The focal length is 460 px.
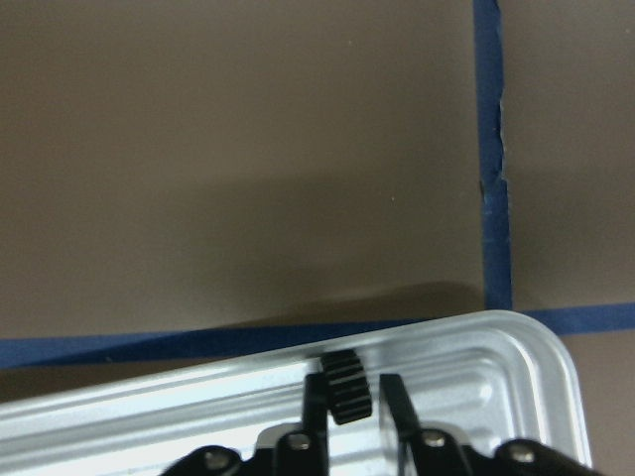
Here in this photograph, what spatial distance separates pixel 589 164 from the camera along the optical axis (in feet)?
0.543

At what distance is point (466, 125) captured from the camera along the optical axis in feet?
0.539

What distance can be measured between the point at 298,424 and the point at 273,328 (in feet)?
0.135

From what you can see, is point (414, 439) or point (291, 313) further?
point (291, 313)

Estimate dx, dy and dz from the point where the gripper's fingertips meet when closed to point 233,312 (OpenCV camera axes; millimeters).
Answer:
(-42, -31, 3)

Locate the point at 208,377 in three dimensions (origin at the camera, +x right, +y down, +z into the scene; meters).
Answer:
(-0.037, 0.047, 0.156)

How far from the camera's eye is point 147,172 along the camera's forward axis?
0.531ft

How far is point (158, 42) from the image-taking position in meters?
0.162

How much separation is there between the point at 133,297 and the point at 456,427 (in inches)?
4.63

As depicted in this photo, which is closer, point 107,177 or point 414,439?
point 414,439

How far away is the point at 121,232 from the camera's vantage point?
162 mm

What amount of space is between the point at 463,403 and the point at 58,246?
0.153 m

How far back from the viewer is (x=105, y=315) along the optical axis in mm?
162

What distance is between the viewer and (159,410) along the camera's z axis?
16.0 cm

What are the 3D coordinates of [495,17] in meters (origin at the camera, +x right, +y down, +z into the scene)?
(0.063, -0.079, 0.164)

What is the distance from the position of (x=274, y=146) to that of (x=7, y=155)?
0.306 feet

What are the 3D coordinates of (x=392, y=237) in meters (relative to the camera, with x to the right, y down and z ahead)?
(0.026, 0.000, 0.164)

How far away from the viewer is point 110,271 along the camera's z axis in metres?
0.162

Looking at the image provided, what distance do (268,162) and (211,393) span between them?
0.083m

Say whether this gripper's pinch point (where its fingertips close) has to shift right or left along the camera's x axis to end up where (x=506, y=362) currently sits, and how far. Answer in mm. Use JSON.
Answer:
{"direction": "right", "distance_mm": 54}

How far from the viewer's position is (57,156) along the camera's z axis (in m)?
0.161

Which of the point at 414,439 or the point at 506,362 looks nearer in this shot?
the point at 414,439

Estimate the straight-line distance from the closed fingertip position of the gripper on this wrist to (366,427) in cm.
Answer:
1.0

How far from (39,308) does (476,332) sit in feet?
0.499
